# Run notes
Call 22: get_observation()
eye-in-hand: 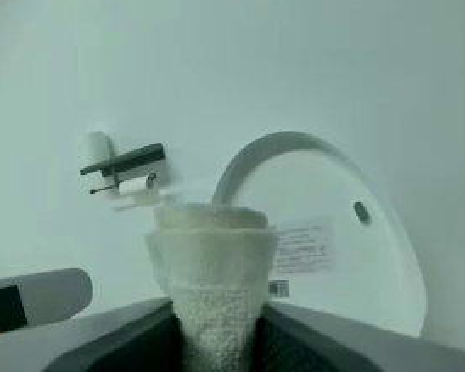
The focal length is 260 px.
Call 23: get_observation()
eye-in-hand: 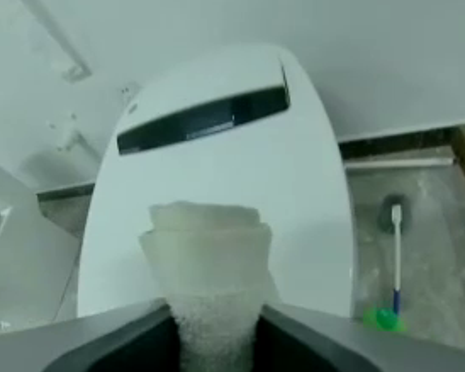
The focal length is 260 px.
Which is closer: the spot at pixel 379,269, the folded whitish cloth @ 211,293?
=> The folded whitish cloth @ 211,293 is in front.
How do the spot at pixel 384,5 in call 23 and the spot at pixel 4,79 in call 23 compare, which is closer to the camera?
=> The spot at pixel 384,5 in call 23.
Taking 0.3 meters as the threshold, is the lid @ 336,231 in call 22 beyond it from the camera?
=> yes
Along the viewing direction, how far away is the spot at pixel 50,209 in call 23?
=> Around 1.355 meters.
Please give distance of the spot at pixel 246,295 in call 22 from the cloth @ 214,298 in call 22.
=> It's about 0.012 meters.
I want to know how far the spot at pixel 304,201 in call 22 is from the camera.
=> Its depth is about 0.494 meters.
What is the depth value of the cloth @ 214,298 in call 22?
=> The cloth @ 214,298 in call 22 sits about 0.087 meters away.
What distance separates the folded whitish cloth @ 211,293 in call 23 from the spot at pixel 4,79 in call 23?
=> Just about 1.048 meters.
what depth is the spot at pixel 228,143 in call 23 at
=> Close to 0.343 meters.
